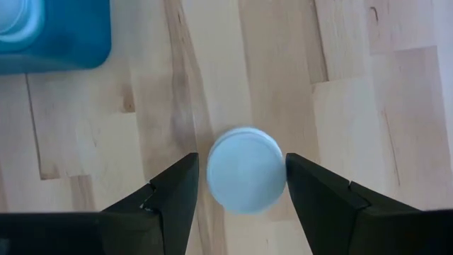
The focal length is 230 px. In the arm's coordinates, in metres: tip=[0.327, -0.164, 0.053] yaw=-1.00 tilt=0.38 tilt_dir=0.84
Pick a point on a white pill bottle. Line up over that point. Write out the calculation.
White pill bottle: pixel (245, 178)
Where the gripper would land: (246, 166)
Error right in the image ≈ 0.000 m
Error up in the image ≈ -0.004 m
Image right, in the arm's axes = (cos(yaw), sin(yaw)) = (cos(-1.00), sin(-1.00)) = (0.540, -0.841)
Image up, in the arm's axes = (-sin(yaw), cos(yaw)) = (0.841, 0.540)
Move = error right × image right + error up × image up = 0.000 × (0.540, -0.841) + (-0.004) × (0.841, 0.540) = (-0.003, -0.002) m
New position = tip + move = (0.327, -0.164) + (-0.003, -0.002) = (0.324, -0.166) m
Distance to move = √((-0.003)² + (-0.002)²) = 0.004 m
Lined up already (within 0.02 m)? 0.004 < 0.02, so yes
